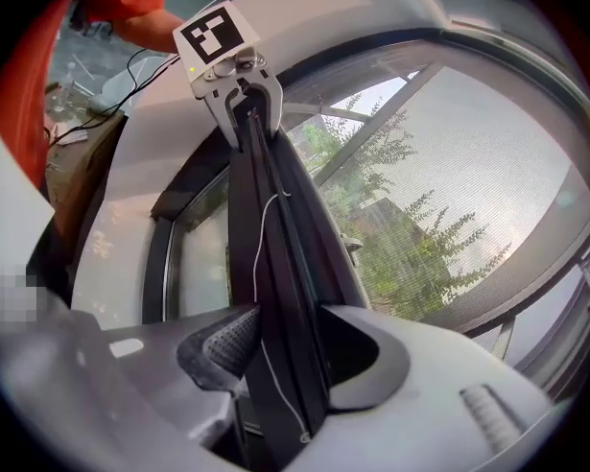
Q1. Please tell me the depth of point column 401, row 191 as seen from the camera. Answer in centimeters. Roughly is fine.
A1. about 38 cm

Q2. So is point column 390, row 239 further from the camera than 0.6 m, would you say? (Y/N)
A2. N

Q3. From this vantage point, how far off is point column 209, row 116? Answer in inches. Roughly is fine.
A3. about 12 in

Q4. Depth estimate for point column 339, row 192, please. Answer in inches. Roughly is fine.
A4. about 21 in

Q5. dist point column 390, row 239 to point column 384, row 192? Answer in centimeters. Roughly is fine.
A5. about 15 cm

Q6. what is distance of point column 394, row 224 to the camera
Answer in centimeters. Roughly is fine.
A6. about 38 cm

